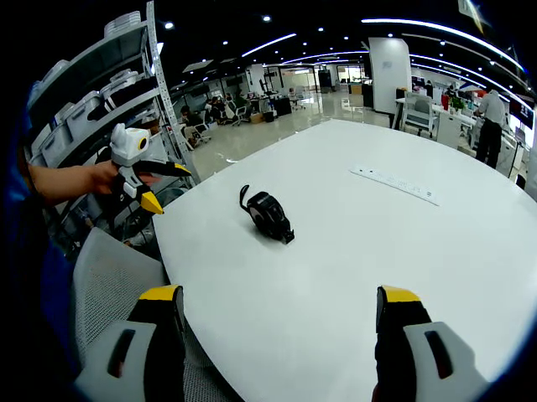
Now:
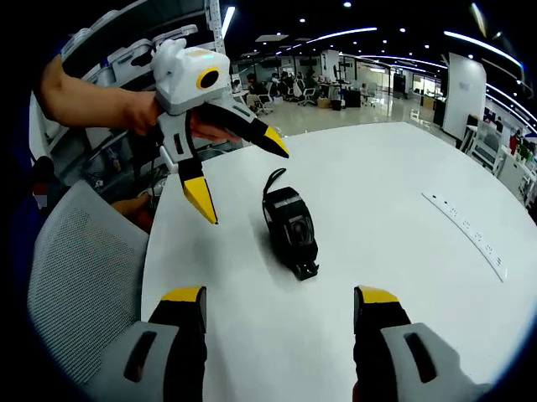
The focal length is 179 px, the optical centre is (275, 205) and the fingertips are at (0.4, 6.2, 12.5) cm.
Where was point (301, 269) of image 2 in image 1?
[284, 237]
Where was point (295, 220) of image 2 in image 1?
[272, 206]
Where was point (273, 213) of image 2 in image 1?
[258, 208]
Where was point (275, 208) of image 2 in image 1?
[258, 204]
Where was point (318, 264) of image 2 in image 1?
[292, 230]
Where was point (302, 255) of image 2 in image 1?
[282, 228]
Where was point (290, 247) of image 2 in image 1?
[274, 224]
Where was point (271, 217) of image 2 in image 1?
[258, 210]
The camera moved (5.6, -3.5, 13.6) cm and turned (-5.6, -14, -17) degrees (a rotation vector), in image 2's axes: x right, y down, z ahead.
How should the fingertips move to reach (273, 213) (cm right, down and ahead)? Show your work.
Same point in image 1: (258, 208)
Lens distortion: small
Corrected for the turn = (258, 208) rotated by (5.6, 14, 17) degrees = (304, 192)
Parallax in x = 304 - 273 = 31 px
Pixels from centre = 304 - 275 = 29 px
Depth = (focal length * move right - pixels from centre * move ahead) / parallax = (179 * 5.6 - 29 * 13.6) / 31 = (1002.4 - 394.4) / 31 = 608 / 31 = 19.6 cm
Right of the camera = (x - centre x) * depth / focal length = (273 - 275) * 19.6 / 179 = -0.2 cm
Down from the camera = (y - centre y) * depth / focal length = (213 - 205) * 19.6 / 179 = 0.9 cm
Offset = (right, down, depth) - fingertips = (-0.2, 0.9, 19.6) - (0.4, 6.2, 12.5) = (-0.6, -5.3, 7.1) cm
Would the fingertips close on that exact spot? no
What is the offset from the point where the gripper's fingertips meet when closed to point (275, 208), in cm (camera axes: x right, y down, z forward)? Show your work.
Same point in image 1: (258, 204)
Lens distortion: small
Corrected for the turn = (258, 204) rotated by (5.6, 14, 17) degrees = (305, 188)
Parallax in x = 305 - 275 = 30 px
Pixels from centre = 305 - 275 = 30 px
Depth = (focal length * move right - pixels from centre * move ahead) / parallax = (179 * 5.6 - 30 * 13.6) / 30 = (1002.4 - 408) / 30 = 594.4 / 30 = 19.8 cm
Right of the camera = (x - centre x) * depth / focal length = (275 - 275) * 19.8 / 179 = 0.0 cm
Down from the camera = (y - centre y) * depth / focal length = (208 - 205) * 19.8 / 179 = 0.3 cm
Offset = (right, down, depth) - fingertips = (0.0, 0.3, 19.8) - (0.4, 6.2, 12.5) = (-0.4, -5.9, 7.3) cm
Would the fingertips close on that exact spot? no
